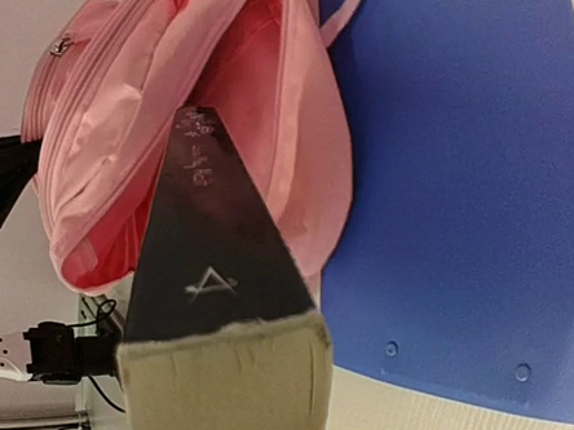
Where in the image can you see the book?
(208,261)

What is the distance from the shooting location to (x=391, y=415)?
0.271 m

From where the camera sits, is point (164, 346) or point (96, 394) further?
point (96, 394)

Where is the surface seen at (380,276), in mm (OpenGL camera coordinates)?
(61, -40, -286)

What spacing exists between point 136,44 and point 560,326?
0.287m

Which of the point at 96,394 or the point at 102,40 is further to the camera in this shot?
the point at 96,394

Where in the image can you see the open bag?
(182, 94)

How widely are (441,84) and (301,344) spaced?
0.239 meters

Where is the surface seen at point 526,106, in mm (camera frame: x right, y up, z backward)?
(128, 55, -208)

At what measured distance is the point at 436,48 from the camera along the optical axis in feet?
0.834

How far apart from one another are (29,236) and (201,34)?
1.995 feet

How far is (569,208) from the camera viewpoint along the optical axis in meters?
0.190

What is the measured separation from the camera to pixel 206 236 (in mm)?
74

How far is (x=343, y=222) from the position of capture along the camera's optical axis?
0.301m

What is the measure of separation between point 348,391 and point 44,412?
0.759 m

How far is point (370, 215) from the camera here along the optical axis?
0.972ft

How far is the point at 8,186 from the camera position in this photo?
10.91 inches

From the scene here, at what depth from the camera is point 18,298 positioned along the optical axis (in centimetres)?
69.4

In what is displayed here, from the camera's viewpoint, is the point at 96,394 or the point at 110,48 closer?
the point at 110,48
